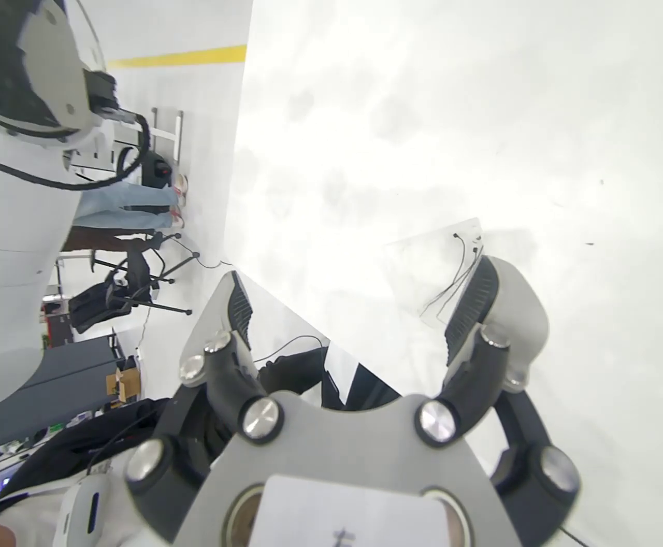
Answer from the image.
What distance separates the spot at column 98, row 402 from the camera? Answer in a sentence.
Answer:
Its depth is about 286.2 centimetres.
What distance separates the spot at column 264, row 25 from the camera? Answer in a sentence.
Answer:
Its depth is about 39.6 centimetres.
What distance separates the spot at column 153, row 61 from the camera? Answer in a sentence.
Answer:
Its depth is about 237.4 centimetres.
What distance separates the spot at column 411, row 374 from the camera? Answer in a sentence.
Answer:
Its depth is about 27.0 centimetres.
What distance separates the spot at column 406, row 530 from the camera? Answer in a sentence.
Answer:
Its depth is about 4.2 centimetres.
